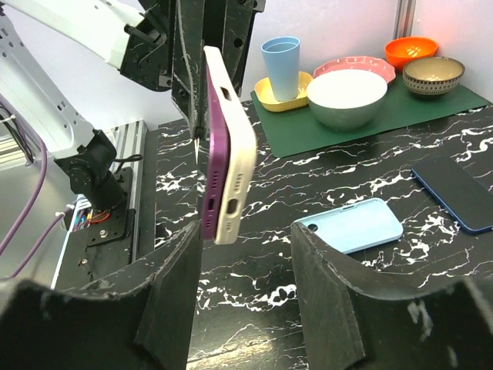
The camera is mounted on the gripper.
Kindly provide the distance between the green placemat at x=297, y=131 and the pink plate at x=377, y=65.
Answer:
The pink plate at x=377, y=65 lies at a distance from the green placemat at x=297, y=131 of about 30.5 centimeters.
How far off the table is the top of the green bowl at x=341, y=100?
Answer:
Measured up from the table, the highest point of the green bowl at x=341, y=100 is at 7.8 centimeters.
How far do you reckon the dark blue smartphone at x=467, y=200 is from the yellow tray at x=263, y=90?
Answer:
In the real scene, the dark blue smartphone at x=467, y=200 and the yellow tray at x=263, y=90 are separated by 50.3 centimeters, point to point.
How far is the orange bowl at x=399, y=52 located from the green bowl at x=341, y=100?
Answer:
Going straight from the orange bowl at x=399, y=52 to the green bowl at x=341, y=100 covers 25.1 centimeters.
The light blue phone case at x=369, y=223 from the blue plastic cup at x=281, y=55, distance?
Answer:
A string stretched from the light blue phone case at x=369, y=223 to the blue plastic cup at x=281, y=55 would measure 40.5 centimeters.
